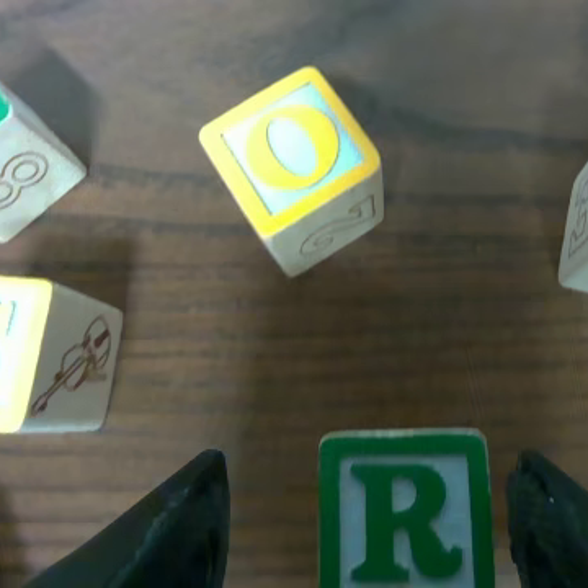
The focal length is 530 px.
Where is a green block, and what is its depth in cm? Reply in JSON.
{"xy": [405, 489], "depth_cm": 9.0}
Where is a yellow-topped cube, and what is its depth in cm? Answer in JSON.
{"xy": [289, 147], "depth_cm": 10.8}
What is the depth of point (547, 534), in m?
0.08
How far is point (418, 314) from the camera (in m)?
0.13
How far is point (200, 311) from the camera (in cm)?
13.2
